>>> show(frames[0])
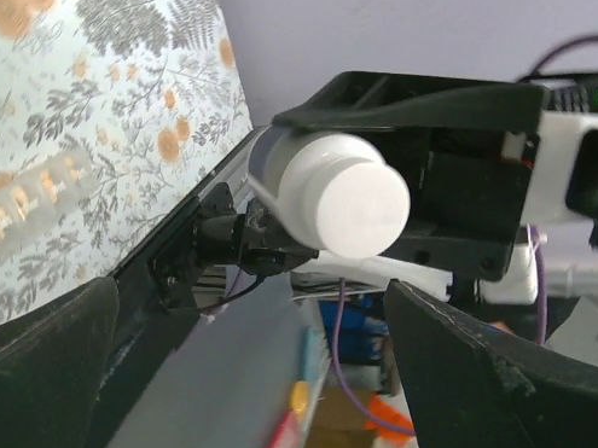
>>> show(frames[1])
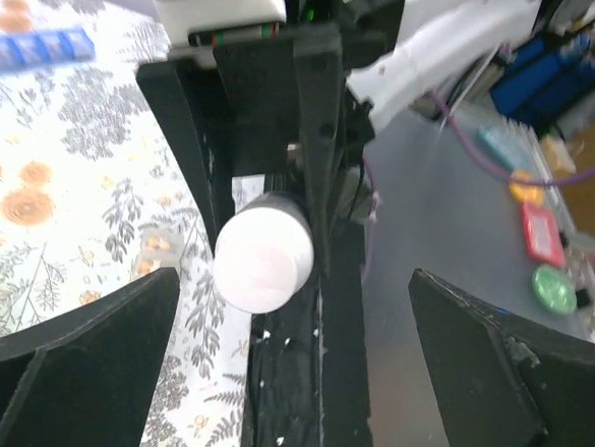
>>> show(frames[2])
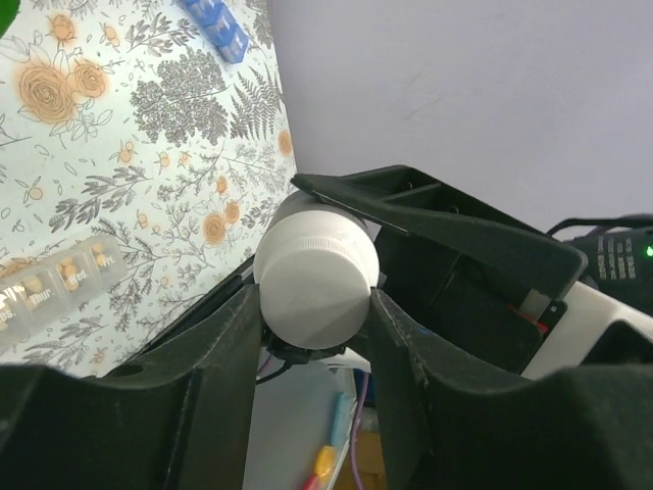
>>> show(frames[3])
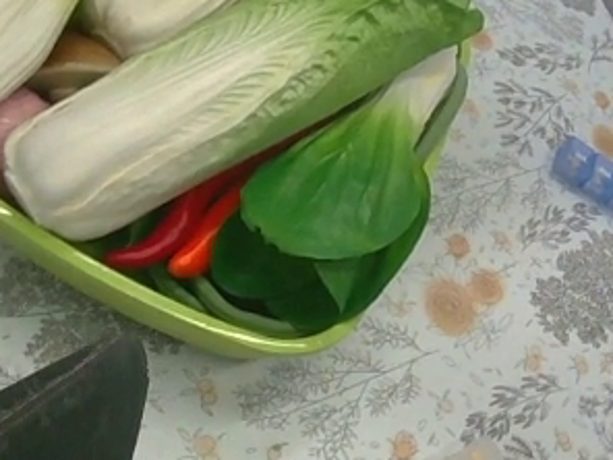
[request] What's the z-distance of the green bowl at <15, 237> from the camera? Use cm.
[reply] About 43.2 centimeters.
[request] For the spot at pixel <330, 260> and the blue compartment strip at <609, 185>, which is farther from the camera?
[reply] The blue compartment strip at <609, 185>.
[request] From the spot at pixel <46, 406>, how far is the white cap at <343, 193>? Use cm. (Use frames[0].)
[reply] About 11.7 centimeters.
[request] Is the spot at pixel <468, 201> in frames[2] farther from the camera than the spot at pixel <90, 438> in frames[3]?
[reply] Yes.
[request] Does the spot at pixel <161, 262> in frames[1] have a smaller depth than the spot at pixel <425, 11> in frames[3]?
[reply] Yes.
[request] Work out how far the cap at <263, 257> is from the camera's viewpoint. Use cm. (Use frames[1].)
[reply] About 17.4 centimeters.
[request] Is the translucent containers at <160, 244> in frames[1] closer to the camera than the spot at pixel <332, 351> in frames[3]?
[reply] Yes.
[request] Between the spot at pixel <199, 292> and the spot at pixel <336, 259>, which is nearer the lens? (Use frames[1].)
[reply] The spot at pixel <199, 292>.
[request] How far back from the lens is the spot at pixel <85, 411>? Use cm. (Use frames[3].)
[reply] About 12.4 centimeters.
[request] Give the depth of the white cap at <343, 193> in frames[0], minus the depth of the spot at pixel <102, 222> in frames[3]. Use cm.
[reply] -25.0 centimeters.
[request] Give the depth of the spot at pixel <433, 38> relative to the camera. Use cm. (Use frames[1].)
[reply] About 40.1 centimeters.
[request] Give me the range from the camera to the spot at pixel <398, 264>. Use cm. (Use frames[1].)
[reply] About 52.6 centimeters.
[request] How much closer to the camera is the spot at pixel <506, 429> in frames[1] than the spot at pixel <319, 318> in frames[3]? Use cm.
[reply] 37.8 centimeters.
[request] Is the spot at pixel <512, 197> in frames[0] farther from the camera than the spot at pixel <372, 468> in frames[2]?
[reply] No.
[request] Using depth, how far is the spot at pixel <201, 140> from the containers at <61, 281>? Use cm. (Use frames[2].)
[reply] About 22.9 centimeters.
